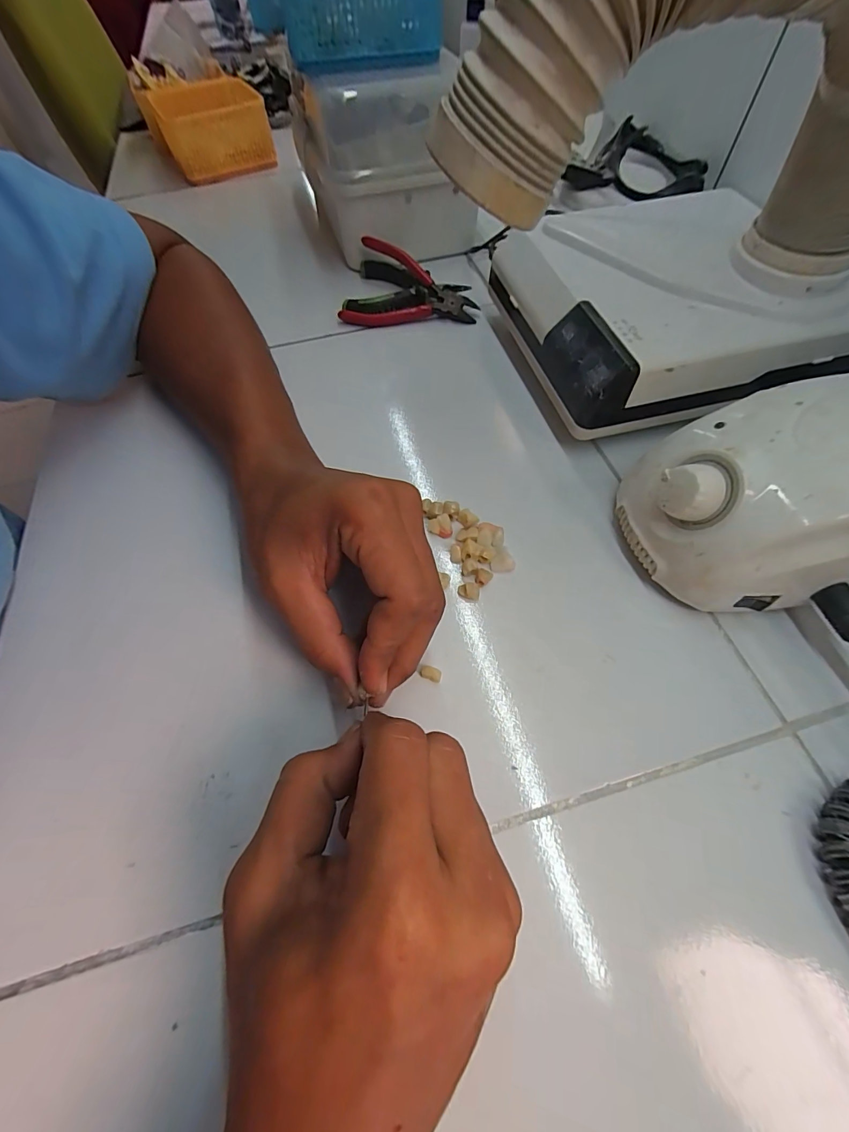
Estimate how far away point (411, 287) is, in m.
0.382
